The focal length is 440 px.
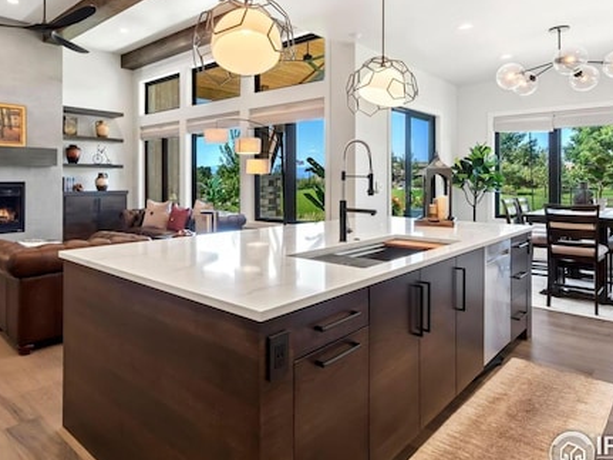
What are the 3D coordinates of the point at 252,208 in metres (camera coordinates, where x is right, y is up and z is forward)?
(-0.89, 0.36, 6.98)

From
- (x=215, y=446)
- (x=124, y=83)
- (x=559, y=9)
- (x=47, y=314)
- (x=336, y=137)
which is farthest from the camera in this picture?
(x=124, y=83)

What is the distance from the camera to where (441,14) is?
173 inches

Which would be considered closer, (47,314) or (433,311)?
(433,311)

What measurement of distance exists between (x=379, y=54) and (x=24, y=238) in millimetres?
5947

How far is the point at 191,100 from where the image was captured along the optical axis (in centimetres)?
767

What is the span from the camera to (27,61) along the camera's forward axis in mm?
6324

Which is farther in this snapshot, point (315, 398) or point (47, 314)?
point (47, 314)

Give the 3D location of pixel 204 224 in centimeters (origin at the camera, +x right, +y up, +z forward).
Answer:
(-138, 8, 574)

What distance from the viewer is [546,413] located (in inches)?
98.4

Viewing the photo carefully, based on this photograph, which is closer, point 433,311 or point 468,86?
point 433,311

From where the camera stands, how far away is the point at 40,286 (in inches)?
119

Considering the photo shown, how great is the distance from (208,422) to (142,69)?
8.30 m

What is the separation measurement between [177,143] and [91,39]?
2.32m

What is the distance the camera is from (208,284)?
4.76 feet

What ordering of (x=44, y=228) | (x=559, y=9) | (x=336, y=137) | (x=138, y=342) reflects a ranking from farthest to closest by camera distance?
(x=44, y=228) > (x=336, y=137) > (x=559, y=9) > (x=138, y=342)

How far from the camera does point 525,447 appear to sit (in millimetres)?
2191

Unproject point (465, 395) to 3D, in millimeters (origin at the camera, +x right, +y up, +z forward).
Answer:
(892, -930, 2654)

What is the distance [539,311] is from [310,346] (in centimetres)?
370

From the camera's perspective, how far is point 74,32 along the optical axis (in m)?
6.07

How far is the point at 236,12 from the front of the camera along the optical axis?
6.39 ft

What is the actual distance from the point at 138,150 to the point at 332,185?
496 cm

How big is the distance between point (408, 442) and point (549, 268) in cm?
324
